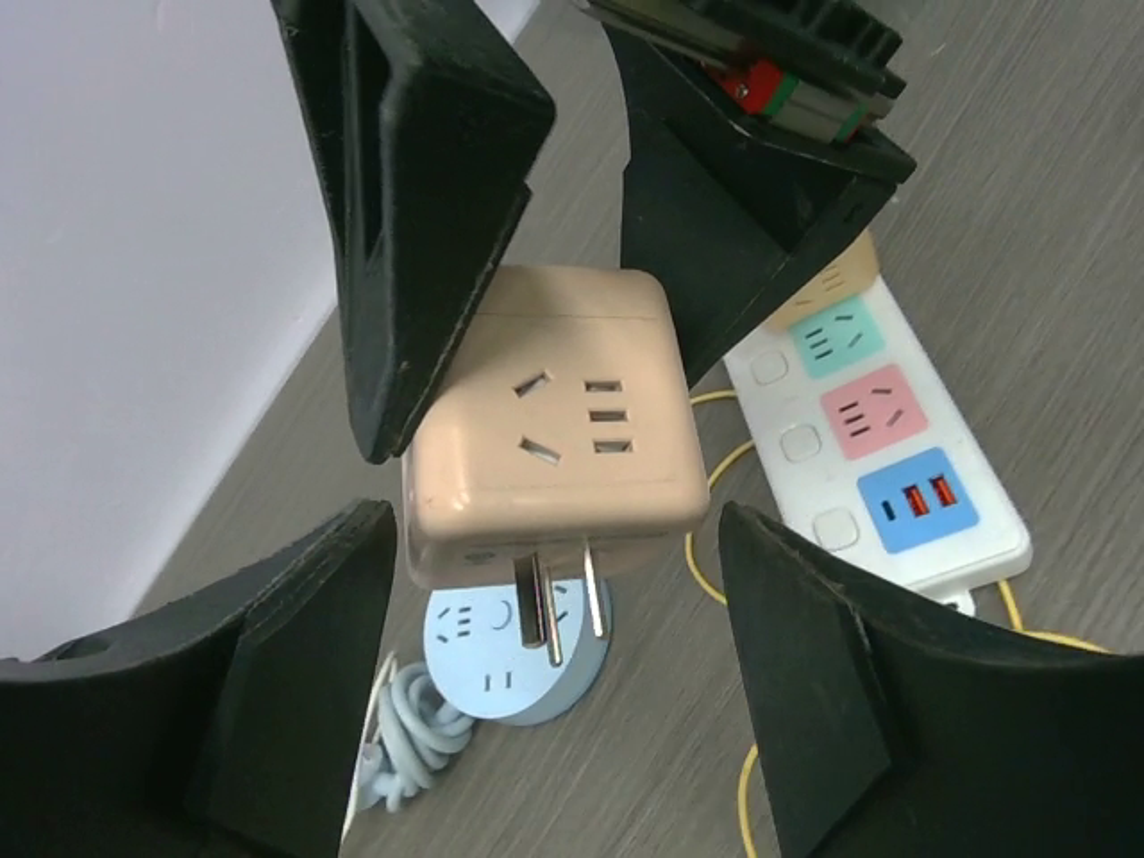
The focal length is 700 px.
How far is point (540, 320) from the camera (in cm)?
13.8
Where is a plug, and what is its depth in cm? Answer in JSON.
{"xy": [555, 460], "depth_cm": 12.9}
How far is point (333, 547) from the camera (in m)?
0.113
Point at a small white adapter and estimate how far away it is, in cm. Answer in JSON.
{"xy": [503, 680], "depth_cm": 34.0}
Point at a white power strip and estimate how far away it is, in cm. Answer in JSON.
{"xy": [876, 465], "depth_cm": 27.7}
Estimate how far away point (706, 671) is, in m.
0.318
